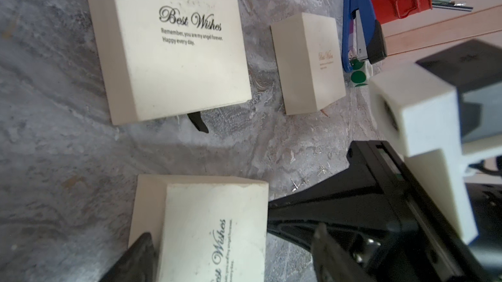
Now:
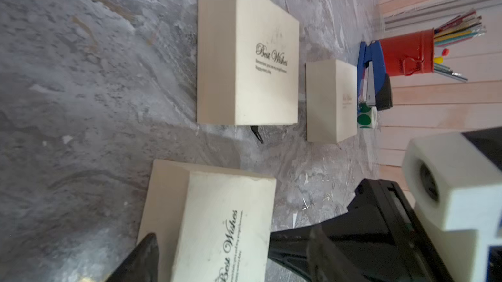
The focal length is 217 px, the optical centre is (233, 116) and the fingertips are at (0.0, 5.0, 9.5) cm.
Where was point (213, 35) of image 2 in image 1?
[100, 8]
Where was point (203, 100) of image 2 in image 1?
[110, 95]
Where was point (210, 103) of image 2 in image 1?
[116, 98]
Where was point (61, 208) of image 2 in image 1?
out of view
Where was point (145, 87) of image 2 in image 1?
[12, 95]
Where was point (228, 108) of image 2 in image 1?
[128, 101]
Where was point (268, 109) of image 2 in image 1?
[197, 91]
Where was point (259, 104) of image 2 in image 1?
[179, 86]
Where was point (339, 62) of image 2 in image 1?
[307, 15]
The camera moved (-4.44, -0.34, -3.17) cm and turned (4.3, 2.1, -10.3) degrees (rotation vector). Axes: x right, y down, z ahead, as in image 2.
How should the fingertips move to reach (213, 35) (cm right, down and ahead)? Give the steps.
Same point in image 1: (100, 8)
Lens distortion: small
With the camera's turn undone = (100, 8) rotated by (-4.3, -2.1, 10.3) degrees = (114, 3)
Disparity in x = 114 − 213 = -99 px
Pixels from centre = 114 − 233 = -119 px
Depth = (focal length × move right − pixels from centre × move ahead) ÷ disparity = (217 × (-4.44) − (-119) × (-3.17)) ÷ (-99) = (-963.48 − 377.23) ÷ (-99) = -1340.71 ÷ (-99) = 13.5 cm
Right of the camera ≈ -1.2 cm
Down from the camera ≈ -4.7 cm
Offset = (right, down, depth) − fingertips = (-1.2, -4.7, 13.5) − (0.0, 5.0, 9.5) = (-1.2, -9.7, 4.0) cm
If I closed now, would that point be between the fingertips? no
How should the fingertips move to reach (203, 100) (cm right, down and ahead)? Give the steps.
Same point in image 1: (110, 95)
Lens distortion: small
With the camera's turn undone = (110, 95) rotated by (-4.3, -2.1, 10.3) degrees = (105, 88)
Disparity in x = 105 − 203 = -98 px
Pixels from centre = 105 − 233 = -128 px
Depth = (focal length × move right − pixels from centre × move ahead) ÷ disparity = (217 × (-4.44) − (-128) × (-3.17)) ÷ (-98) = (-963.48 − 405.76) ÷ (-98) = -1369.24 ÷ (-98) = 14.0 cm
Right of the camera = (x − centre x) × depth ÷ focal length = (203 − 233) × 14.0 ÷ 217 = -1.9 cm
Down from the camera = (y − centre y) × depth ÷ focal length = (100 − 116) × 14.0 ÷ 217 = -1.0 cm
Offset = (right, down, depth) − fingertips = (-1.9, -1.0, 14.0) − (0.0, 5.0, 9.5) = (-1.9, -6.0, 4.5) cm
If I closed now, would that point be between the fingertips? no
